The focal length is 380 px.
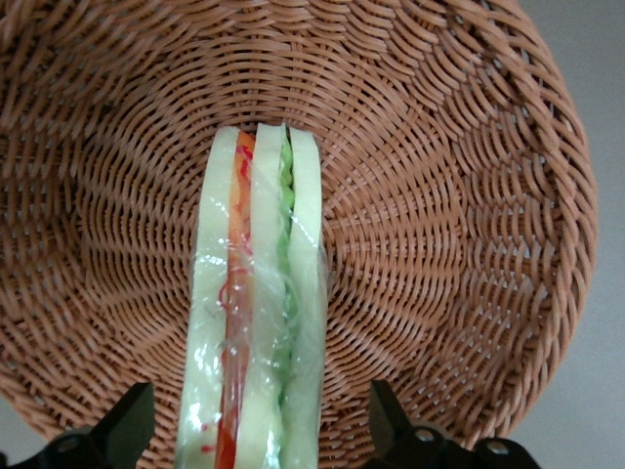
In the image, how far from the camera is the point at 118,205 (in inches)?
7.93

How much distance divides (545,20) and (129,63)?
0.207 metres

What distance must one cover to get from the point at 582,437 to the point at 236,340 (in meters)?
0.260

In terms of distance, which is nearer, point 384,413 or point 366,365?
point 384,413

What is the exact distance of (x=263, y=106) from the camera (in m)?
0.192

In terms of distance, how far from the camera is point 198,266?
0.133 meters

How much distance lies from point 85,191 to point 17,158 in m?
0.034

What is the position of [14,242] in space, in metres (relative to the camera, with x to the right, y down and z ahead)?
(-0.150, 0.002, 0.187)

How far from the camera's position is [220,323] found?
12.6 cm

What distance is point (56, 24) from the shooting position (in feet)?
0.509

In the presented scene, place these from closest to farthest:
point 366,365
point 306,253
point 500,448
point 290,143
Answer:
point 500,448 → point 306,253 → point 290,143 → point 366,365

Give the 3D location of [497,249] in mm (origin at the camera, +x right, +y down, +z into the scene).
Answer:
(93, 5, 192)

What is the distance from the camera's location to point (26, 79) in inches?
6.34

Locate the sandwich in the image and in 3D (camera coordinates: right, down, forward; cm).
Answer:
(256, 322), at (-2.0, 2.8, 12.7)

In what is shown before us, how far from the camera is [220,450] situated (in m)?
0.115

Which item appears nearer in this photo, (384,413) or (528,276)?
(384,413)

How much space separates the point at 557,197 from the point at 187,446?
0.169 metres

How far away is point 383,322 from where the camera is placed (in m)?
0.218

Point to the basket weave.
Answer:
[459, 225]
